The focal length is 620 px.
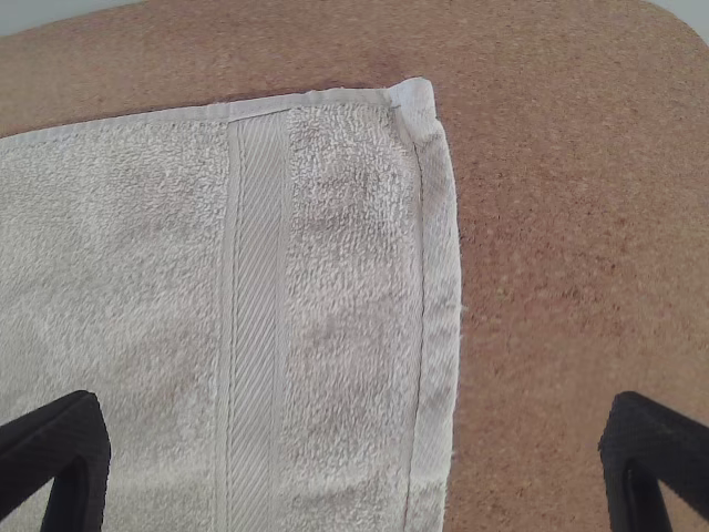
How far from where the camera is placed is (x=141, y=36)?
0.881ft

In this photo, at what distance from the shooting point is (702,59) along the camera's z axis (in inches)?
8.31

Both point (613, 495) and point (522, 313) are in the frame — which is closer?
point (613, 495)

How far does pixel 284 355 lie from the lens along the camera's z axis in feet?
0.74

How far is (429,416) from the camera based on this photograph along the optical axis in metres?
0.22

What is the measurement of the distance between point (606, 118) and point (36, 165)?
26.2 centimetres

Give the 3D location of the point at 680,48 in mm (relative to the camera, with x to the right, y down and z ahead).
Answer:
(139, -102, 213)

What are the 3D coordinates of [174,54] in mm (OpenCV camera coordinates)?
(-88, -106, 257)

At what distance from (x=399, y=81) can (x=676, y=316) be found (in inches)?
5.59

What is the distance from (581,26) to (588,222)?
0.09m

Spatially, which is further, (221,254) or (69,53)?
(69,53)

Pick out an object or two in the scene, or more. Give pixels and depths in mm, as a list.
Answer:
- towel (334, 222): 228 mm

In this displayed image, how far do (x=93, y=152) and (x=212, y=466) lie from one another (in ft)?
0.49

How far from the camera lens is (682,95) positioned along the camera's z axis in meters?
0.21

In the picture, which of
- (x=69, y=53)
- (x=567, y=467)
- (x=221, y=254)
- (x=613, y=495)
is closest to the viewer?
(x=613, y=495)

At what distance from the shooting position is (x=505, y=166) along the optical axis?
0.22 meters

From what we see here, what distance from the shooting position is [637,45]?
0.711 feet

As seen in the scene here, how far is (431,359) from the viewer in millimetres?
217
